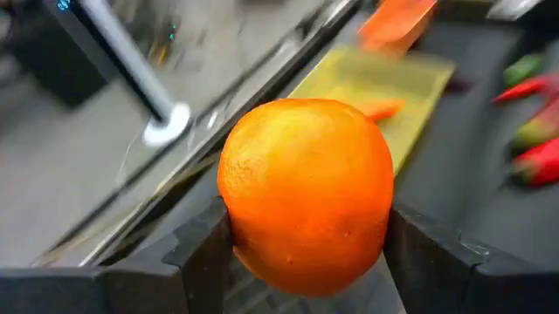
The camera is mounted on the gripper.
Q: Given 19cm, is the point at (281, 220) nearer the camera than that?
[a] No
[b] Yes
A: [b]
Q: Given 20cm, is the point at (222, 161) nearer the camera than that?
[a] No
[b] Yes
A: [b]
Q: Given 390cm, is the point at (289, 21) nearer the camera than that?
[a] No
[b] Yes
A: [b]
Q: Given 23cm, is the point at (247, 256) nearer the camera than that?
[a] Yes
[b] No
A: [a]
